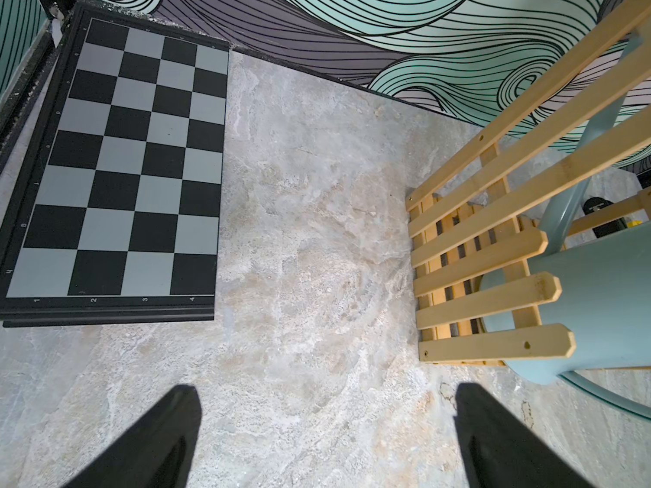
Right now, the chessboard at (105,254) is 0.238m from the gripper tips.
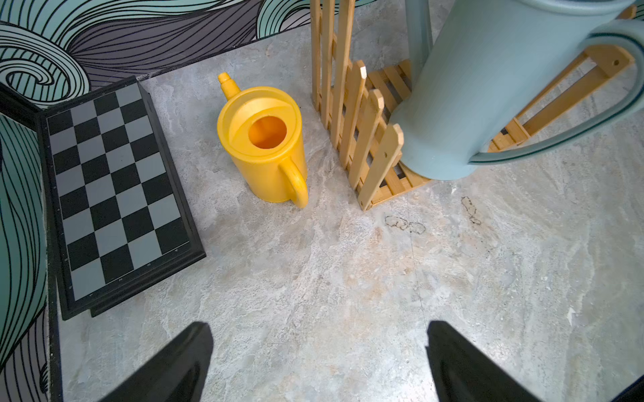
Right now, the chessboard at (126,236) is 0.320m from the gripper tips.
